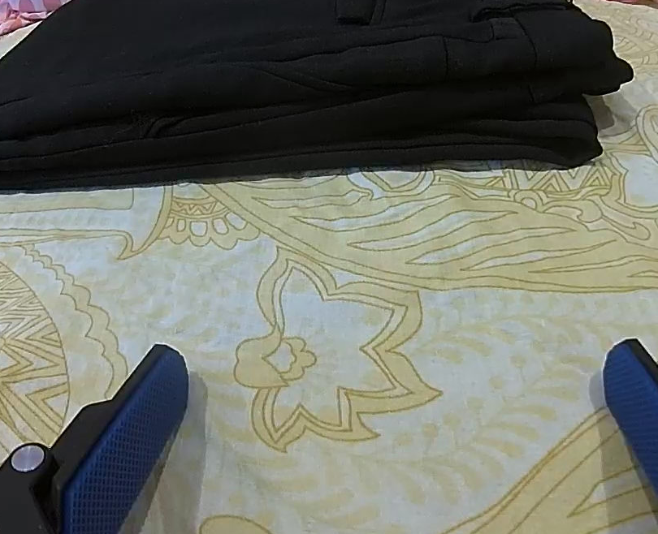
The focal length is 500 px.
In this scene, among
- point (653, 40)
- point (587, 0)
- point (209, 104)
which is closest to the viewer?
point (209, 104)

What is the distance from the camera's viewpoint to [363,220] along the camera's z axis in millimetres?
163

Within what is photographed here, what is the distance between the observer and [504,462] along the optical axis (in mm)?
104

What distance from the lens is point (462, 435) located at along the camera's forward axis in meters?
0.110

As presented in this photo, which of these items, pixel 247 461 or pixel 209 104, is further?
pixel 209 104

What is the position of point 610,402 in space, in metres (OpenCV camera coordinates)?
(0.067, 0.035, 0.105)

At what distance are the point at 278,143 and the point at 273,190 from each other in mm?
17

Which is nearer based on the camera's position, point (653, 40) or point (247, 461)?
point (247, 461)

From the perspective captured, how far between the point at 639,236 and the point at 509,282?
0.052 meters

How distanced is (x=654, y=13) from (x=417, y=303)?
34.8cm

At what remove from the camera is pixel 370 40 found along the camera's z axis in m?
0.186

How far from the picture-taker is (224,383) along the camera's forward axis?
0.126 meters

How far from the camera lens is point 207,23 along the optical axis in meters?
0.238

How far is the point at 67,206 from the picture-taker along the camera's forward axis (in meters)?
0.184

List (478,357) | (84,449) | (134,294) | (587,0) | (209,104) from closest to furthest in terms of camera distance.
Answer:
(84,449) → (478,357) → (134,294) → (209,104) → (587,0)

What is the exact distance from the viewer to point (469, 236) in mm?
154

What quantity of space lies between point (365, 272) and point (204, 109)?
3.42 inches

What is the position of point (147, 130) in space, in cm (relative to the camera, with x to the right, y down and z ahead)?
(-7.0, -5.0, 17.8)

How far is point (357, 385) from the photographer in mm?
122

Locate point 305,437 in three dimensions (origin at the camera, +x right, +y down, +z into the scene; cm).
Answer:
(-0.6, 4.0, 11.4)

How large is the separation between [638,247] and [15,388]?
199 millimetres

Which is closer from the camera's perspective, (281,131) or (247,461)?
(247,461)

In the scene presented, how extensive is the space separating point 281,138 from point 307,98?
0.056 ft
